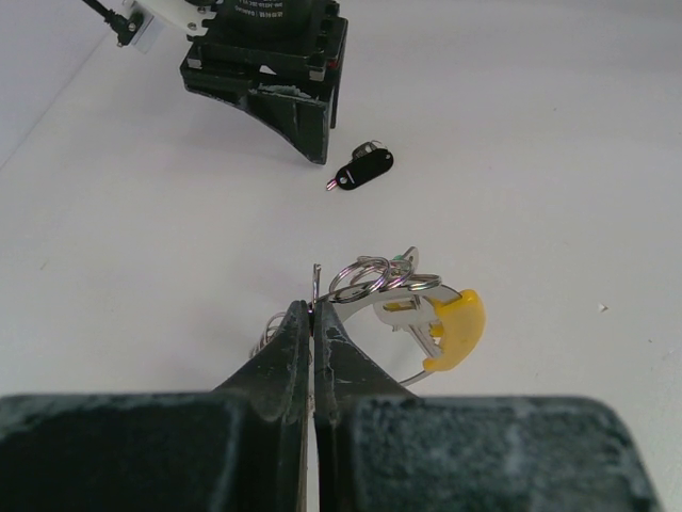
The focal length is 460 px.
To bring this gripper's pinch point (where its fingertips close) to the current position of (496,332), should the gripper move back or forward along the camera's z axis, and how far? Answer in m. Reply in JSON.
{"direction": "forward", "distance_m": 0.138}

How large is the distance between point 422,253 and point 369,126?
13.0 cm

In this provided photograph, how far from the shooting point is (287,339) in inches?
4.23

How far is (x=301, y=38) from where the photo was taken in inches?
11.41

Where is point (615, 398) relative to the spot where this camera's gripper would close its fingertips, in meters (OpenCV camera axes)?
(0.158, 0.059, 0.105)

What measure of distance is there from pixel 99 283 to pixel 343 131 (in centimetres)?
25.5

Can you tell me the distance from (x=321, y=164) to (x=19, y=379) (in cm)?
31.8

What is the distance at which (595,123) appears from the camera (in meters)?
0.33

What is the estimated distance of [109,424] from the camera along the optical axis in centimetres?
3.2

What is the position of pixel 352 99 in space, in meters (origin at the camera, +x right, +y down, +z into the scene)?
(0.009, -0.138, 0.409)

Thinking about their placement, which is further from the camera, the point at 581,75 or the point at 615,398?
the point at 581,75

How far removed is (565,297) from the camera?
0.28 meters

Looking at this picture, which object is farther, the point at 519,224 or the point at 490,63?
the point at 490,63

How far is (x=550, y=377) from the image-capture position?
0.880 feet

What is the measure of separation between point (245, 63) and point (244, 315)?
177mm

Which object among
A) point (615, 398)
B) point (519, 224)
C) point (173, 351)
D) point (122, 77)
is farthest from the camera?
point (122, 77)

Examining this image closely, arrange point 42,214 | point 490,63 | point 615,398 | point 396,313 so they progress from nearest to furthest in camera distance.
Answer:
point 396,313, point 615,398, point 490,63, point 42,214

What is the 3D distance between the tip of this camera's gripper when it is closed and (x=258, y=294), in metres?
0.21

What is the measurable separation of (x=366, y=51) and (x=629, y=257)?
0.28m

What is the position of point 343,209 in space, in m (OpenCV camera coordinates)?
(0.002, -0.036, 0.361)

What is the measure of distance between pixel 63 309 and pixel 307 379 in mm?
397

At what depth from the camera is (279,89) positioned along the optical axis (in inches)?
11.91

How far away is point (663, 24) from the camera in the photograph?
35.2cm

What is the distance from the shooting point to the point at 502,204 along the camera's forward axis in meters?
0.32

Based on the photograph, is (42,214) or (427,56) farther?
(42,214)

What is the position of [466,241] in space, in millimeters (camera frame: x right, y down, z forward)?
(85, -10, 320)

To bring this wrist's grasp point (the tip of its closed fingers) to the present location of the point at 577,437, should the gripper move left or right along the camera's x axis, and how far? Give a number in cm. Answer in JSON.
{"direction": "right", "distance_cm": 2.6}
